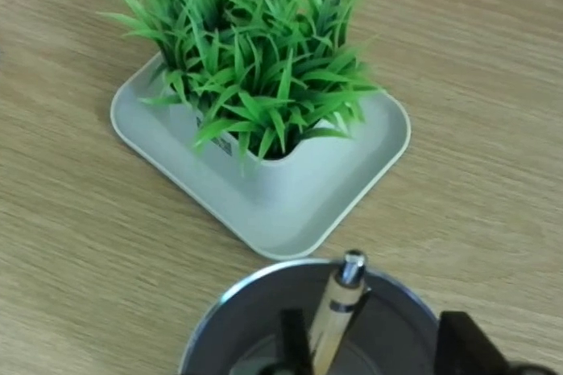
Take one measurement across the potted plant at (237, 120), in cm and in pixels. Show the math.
Actual span: about 15.4 cm
Opposite edges: (113, 120), (407, 120)
Apparent span = 407 - 113 = 294 px
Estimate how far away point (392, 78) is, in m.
0.323
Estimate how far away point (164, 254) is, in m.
0.297
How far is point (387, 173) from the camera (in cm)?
30.9
